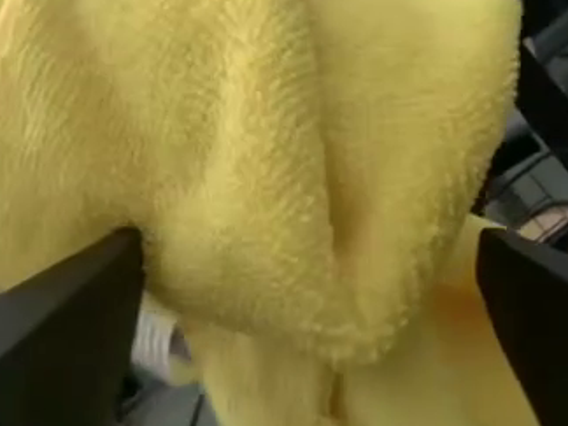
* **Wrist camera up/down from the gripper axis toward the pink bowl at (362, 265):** not found
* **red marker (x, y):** red marker not found
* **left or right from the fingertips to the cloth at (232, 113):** left
